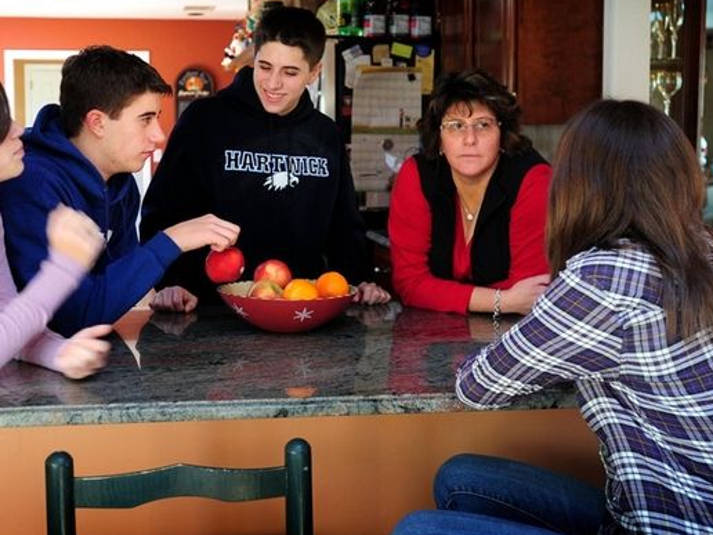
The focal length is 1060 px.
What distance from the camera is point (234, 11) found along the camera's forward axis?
10.8m

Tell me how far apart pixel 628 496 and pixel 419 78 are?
3.44 metres

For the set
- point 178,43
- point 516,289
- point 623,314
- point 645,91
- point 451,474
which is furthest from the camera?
point 178,43

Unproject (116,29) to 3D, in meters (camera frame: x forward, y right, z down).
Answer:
(11.23, -2.57, -2.55)

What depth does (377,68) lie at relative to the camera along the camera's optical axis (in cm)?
464

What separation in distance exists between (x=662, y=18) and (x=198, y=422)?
13.1ft

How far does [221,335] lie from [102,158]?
0.44 m

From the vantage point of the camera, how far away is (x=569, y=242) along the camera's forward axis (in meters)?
1.52

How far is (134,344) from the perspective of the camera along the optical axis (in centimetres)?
199

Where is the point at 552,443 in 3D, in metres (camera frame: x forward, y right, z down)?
(1.94, 0.35, 0.32)

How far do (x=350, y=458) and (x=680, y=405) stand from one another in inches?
25.0

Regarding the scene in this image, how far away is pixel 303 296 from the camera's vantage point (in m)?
2.05

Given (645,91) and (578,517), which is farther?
(645,91)

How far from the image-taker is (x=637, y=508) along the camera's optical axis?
1.44m

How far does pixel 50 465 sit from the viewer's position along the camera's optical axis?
49.9 inches

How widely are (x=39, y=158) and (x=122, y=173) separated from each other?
0.84 feet

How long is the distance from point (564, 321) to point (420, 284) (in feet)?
3.27

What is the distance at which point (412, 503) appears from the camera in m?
1.90

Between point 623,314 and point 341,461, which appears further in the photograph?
point 341,461

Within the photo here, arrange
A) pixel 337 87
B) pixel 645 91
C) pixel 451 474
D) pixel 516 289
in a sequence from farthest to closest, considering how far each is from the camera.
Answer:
pixel 337 87 → pixel 645 91 → pixel 516 289 → pixel 451 474

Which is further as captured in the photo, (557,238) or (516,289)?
(516,289)

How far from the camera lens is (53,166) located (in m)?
2.01

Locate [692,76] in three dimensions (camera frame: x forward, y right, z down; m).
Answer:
(5.07, 1.57, -0.89)
